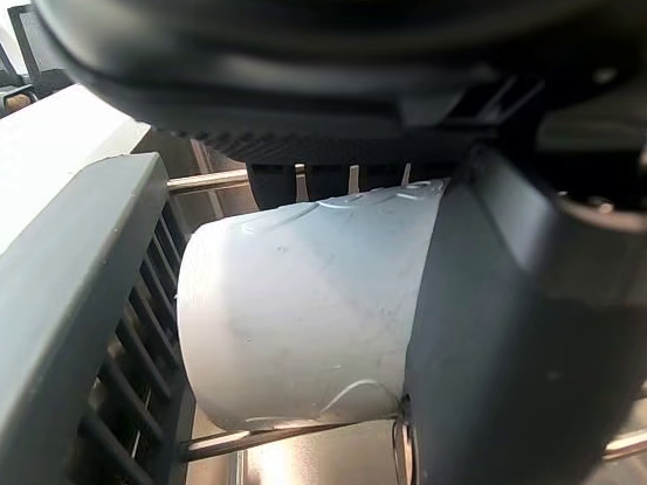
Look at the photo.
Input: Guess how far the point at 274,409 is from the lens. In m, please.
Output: 0.08 metres
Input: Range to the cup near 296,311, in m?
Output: 0.08 metres
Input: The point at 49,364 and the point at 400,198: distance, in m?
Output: 0.09 metres
